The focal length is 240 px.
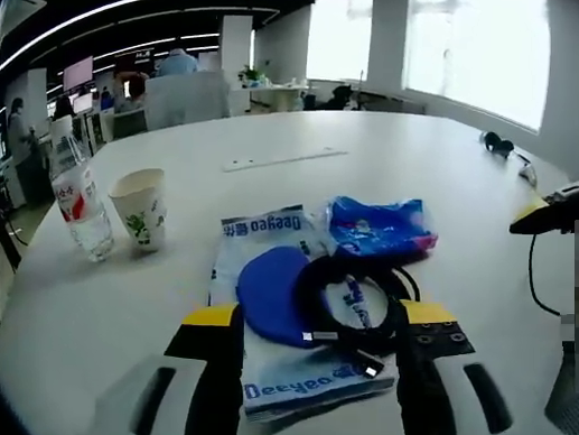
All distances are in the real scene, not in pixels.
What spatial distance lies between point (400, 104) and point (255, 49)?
5.36 metres

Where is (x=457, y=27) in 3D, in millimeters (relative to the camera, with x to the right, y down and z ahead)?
(1682, -1957, 1363)

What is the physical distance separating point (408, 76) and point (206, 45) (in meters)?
5.07

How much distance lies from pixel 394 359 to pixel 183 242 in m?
0.25

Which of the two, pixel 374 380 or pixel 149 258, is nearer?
pixel 374 380

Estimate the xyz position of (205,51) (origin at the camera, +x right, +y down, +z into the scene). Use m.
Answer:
(-2.266, -4.164, 4.683)

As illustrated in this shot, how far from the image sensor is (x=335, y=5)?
107.62 inches

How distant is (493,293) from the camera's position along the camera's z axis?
183 millimetres

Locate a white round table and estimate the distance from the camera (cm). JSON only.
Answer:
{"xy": [299, 154], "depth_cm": 52.4}

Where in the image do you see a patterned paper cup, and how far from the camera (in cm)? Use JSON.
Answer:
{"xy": [140, 211], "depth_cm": 21.7}

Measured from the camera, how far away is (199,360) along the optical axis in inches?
2.65

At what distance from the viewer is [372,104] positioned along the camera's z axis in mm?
2452

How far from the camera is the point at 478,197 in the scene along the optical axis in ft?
1.21

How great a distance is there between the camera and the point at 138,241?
23.6cm

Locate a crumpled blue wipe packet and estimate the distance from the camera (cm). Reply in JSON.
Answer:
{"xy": [379, 230], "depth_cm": 25.7}

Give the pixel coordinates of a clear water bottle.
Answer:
[76, 199]

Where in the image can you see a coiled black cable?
(354, 305)

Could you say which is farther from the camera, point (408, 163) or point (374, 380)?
point (408, 163)

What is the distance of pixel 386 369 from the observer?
141 millimetres

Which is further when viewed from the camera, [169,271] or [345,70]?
[345,70]

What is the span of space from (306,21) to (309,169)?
4.82 metres

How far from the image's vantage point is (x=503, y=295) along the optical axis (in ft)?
0.58
